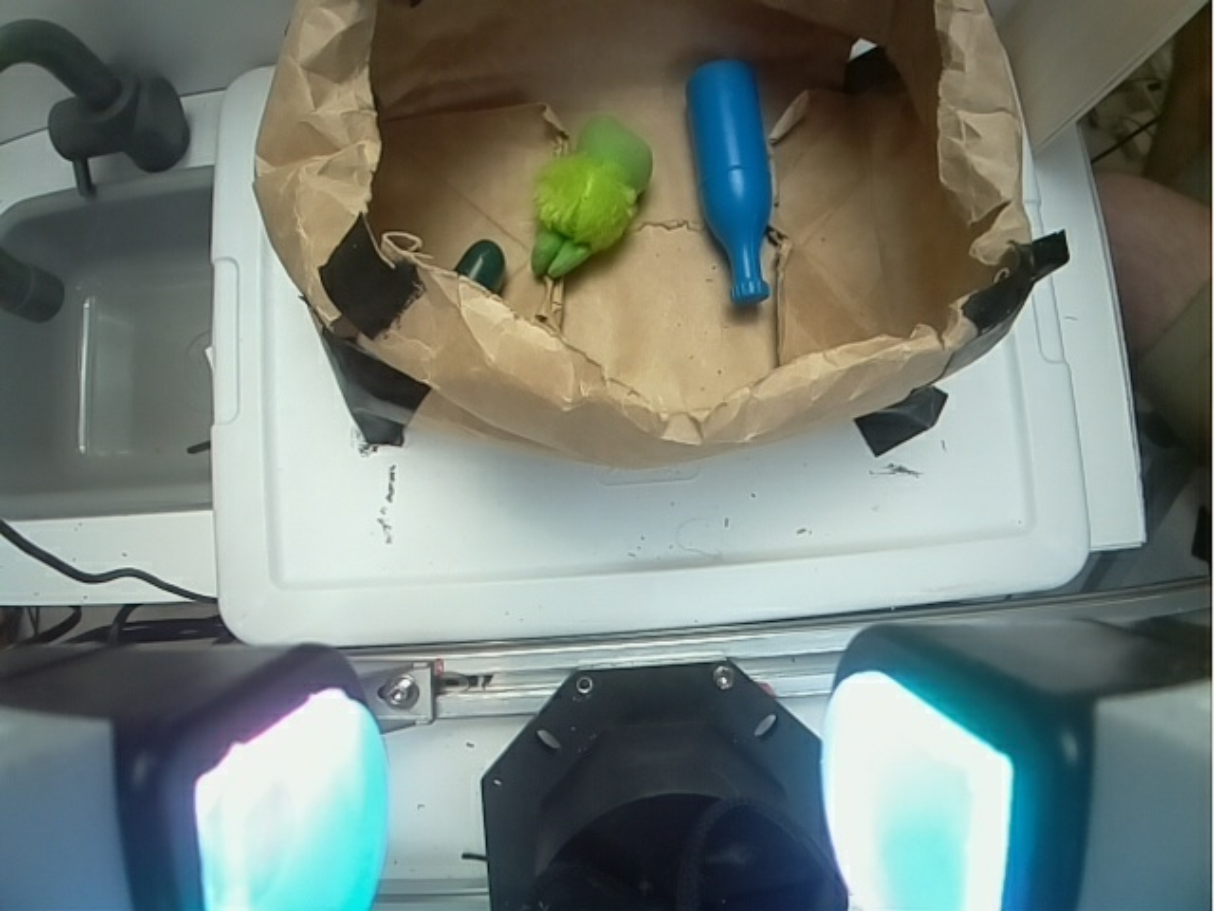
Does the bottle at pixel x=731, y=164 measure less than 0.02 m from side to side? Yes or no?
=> No
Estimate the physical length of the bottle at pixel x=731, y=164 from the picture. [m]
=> ~0.113 m
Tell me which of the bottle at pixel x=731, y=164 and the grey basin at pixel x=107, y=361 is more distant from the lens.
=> The grey basin
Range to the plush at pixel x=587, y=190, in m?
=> ~0.268 m
